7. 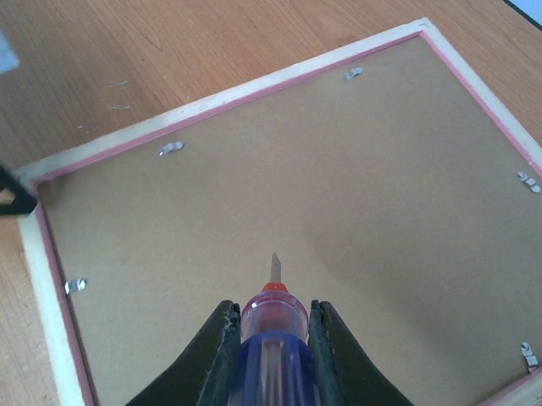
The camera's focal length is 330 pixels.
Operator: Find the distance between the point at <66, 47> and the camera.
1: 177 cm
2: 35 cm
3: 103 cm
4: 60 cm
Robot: 2
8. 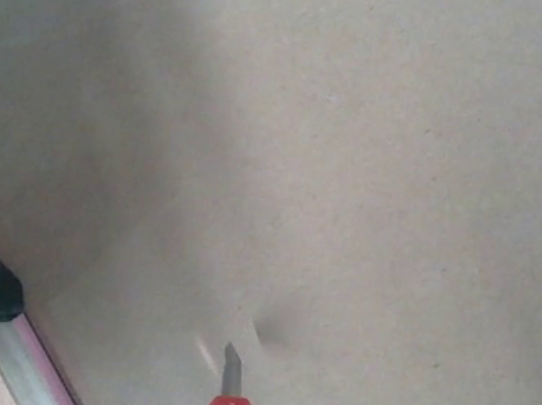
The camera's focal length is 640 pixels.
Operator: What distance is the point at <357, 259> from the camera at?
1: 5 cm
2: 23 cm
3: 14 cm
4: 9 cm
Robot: 2
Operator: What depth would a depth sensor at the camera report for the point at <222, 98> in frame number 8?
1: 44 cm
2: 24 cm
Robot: 2
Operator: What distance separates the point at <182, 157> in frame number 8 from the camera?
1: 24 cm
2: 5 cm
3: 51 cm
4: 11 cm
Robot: 1
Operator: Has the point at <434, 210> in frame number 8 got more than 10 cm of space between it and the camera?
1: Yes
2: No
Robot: 1
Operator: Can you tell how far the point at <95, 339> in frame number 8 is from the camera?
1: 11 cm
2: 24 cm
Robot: 2
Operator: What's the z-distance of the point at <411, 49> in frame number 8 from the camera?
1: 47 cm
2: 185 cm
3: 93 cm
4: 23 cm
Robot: 4
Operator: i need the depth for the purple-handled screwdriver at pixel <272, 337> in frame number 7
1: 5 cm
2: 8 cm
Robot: 2
